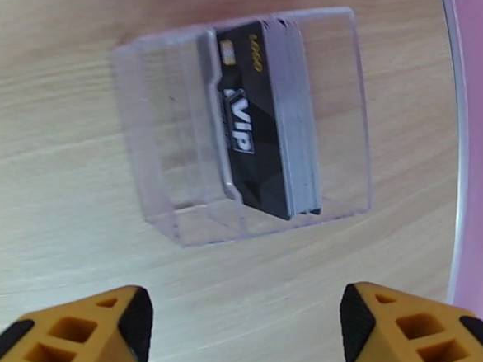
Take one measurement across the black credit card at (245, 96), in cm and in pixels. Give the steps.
Physical span ≈ 8.7 cm
Endpoints: (235, 27), (262, 210)
Span in the image = √((262 − 235)² + (210 − 27)²) = 185 px
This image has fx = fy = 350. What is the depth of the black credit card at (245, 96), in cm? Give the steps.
Distance from the camera = focal length × physical span / span in the image = 350 × 8.7 / 185 = 16.5 cm
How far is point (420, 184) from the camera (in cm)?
25.9
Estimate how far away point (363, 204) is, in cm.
24.5
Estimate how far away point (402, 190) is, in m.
0.254
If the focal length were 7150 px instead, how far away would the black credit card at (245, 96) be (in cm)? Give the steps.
Distance from the camera = focal length × physical span / span in the image = 7150 × 8.7 / 185 = 336.2 cm
